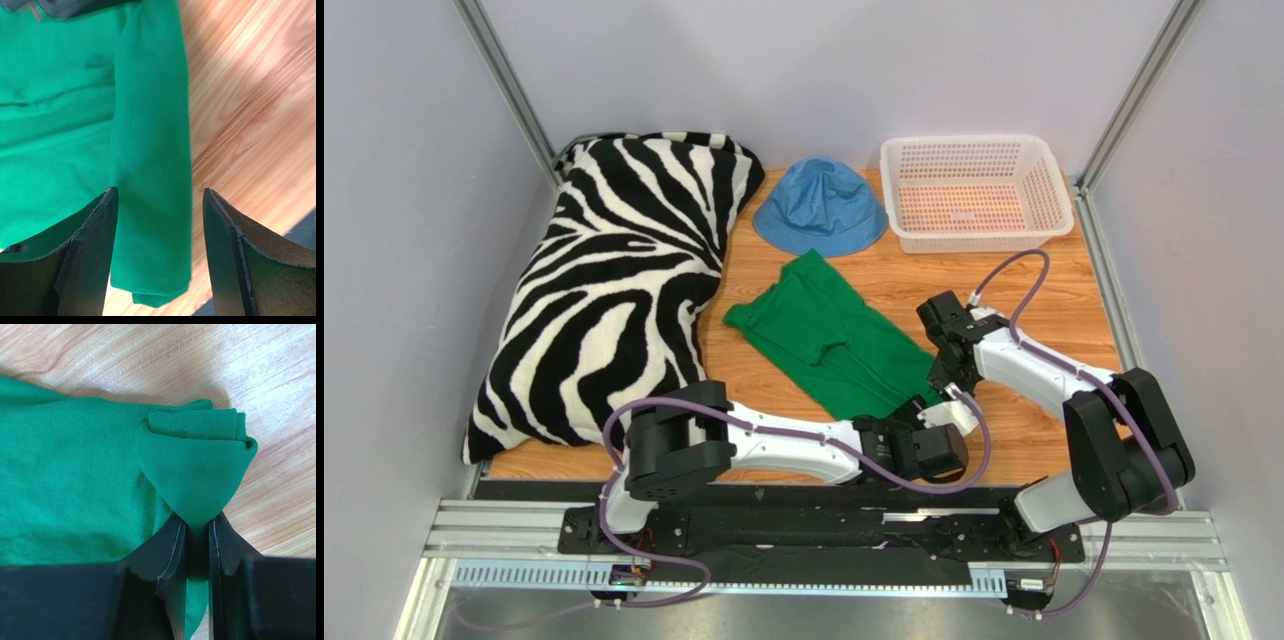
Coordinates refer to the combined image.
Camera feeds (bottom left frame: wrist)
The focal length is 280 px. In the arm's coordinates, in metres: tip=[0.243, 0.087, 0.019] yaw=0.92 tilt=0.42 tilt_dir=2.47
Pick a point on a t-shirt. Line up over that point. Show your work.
T-shirt: at (17, 475)
Going straight down, the gripper lands at: (195, 508)
Gap right in the image ≈ -0.088 m
Gap up in the image ≈ 0.023 m
Image right, in the arm's axes = (cos(yaw), sin(yaw)) = (cos(0.92), sin(0.92)) = (0.606, 0.796)
Image up, in the arm's axes = (-sin(yaw), cos(yaw)) = (-0.796, 0.606)
Move = gap right × image right + gap up × image up = -0.088 × (0.606, 0.796) + 0.023 × (-0.796, 0.606) = (-0.072, -0.056) m
Target = tip + move = (0.243, 0.087) + (-0.072, -0.056) = (0.171, 0.031) m
Distance to move = √((-0.072)² + (-0.056)²) = 0.091 m
Lined up before moving (within 0.02 m)? 0.091 ≥ 0.02, so no
